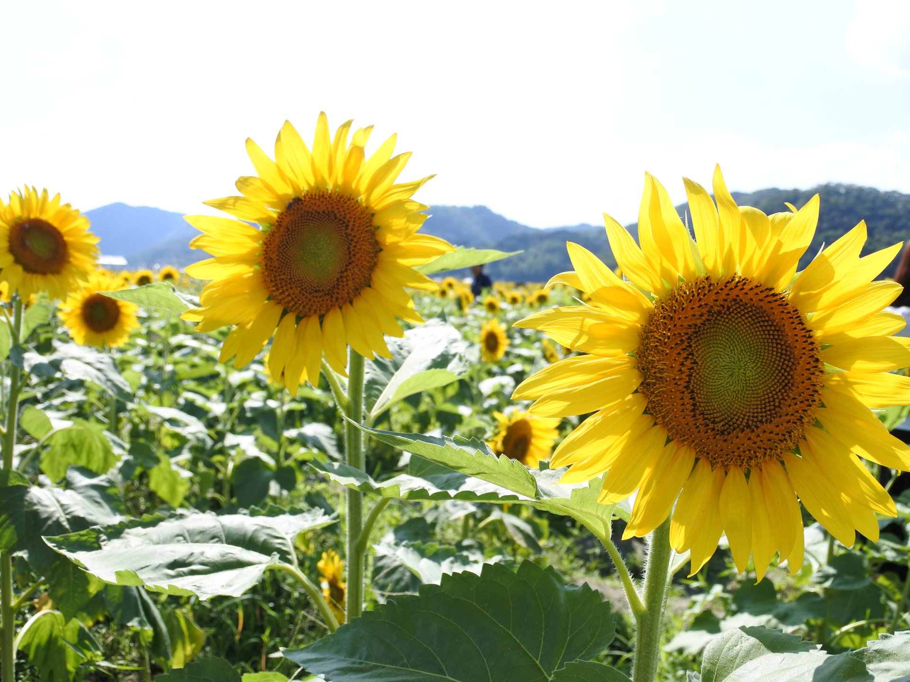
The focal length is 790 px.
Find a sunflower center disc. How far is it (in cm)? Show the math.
Pixel: (730, 370)
Endpoints: (675, 290), (786, 450)
Size in the image = sqrt((786 - 675)^2 + (450 - 290)^2) = 195 px
True size: about 10.7 cm
Distance from the camera = focal length * true size / size in the image = 790 * 10.7 / 195 = 43.3 cm
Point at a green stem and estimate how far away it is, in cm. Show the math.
Pixel: (351, 493)
Endpoints: (351, 348), (354, 615)
Size in the image = sqrt((354 - 351)^2 + (615 - 348)^2) = 267 px
True size: about 19.6 cm
Distance from the camera = focal length * true size / size in the image = 790 * 19.6 / 267 = 58.0 cm
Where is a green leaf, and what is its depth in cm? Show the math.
Pixel: (189, 550)
Endpoints: (56, 550), (334, 520)
Size in the image = sqrt((334 - 56)^2 + (550 - 520)^2) = 280 px
True size: about 18.5 cm
Distance from the camera = focal length * true size / size in the image = 790 * 18.5 / 280 = 52.2 cm
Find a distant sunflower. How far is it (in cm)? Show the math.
Pixel: (315, 253)
Endpoints: (236, 364), (394, 136)
Size in the image = sqrt((394 - 236)^2 + (364 - 136)^2) = 277 px
True size: about 20.7 cm
Distance from the camera = focal length * true size / size in the image = 790 * 20.7 / 277 = 59.0 cm
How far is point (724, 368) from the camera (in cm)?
43.6
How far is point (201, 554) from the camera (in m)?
0.517
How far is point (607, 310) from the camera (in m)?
0.424
